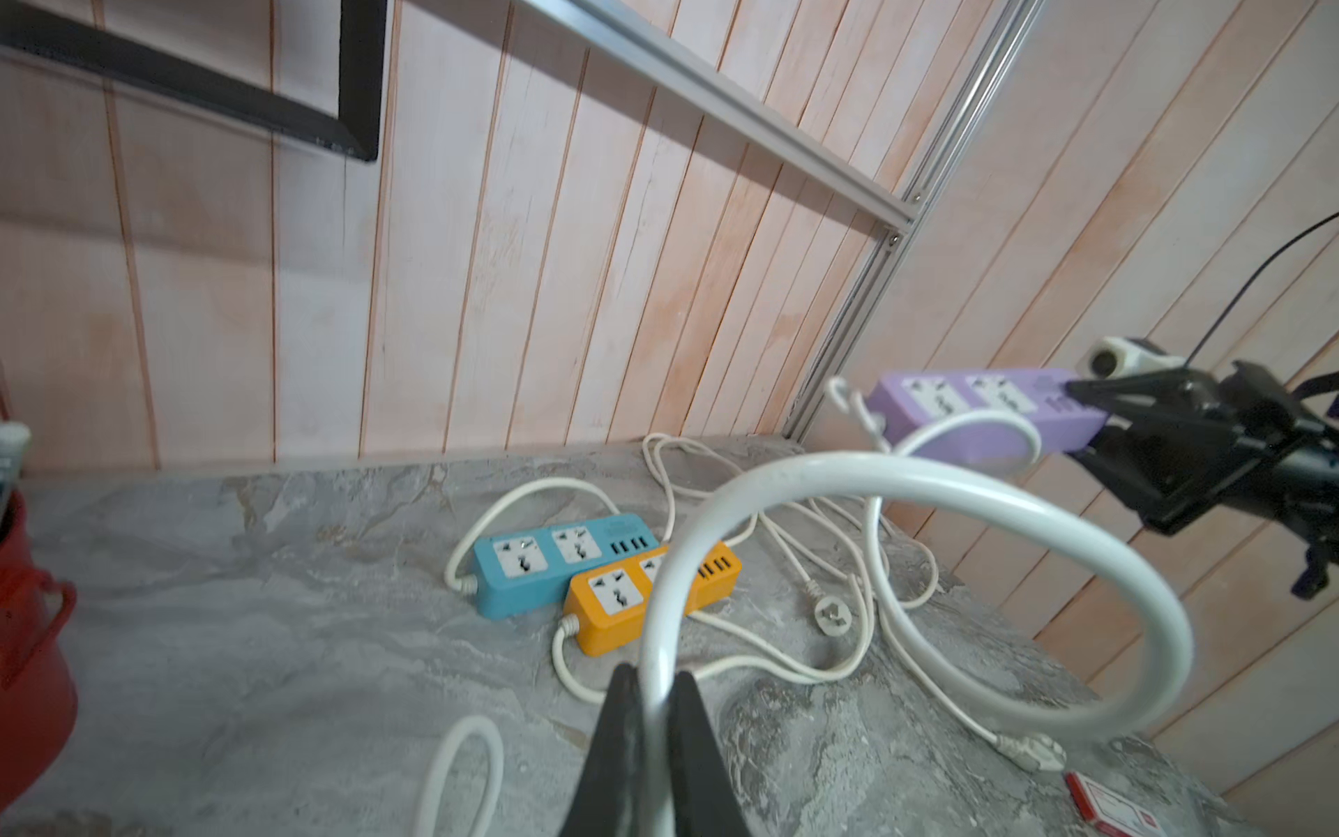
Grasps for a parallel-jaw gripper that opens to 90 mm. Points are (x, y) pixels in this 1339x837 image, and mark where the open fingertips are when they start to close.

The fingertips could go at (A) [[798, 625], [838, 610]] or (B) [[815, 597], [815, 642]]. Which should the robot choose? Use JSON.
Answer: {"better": "A", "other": "blocked"}

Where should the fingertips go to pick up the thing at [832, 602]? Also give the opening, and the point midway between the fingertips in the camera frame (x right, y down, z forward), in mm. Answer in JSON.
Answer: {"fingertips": [[812, 608], [837, 645]], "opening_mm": 40, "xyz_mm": [161, 178, 453]}

